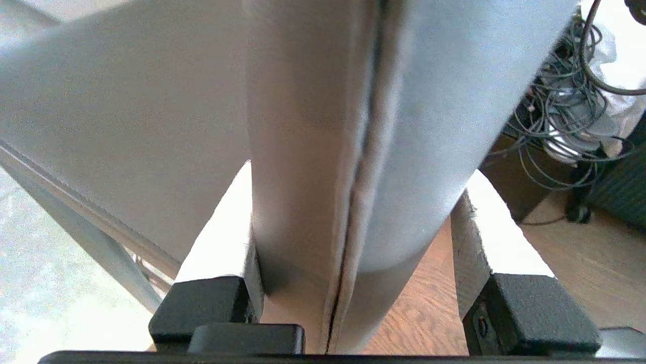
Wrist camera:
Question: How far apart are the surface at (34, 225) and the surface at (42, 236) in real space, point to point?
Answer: 4.9 centimetres

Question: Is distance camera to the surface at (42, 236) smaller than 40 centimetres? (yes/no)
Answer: no

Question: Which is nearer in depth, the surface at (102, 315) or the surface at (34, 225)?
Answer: the surface at (102, 315)

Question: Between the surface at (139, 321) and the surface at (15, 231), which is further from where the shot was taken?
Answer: the surface at (15, 231)

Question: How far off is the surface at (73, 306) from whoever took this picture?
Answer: 67.7 centimetres

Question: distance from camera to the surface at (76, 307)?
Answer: 67.6 centimetres

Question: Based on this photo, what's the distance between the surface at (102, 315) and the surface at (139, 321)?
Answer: 7.8 centimetres

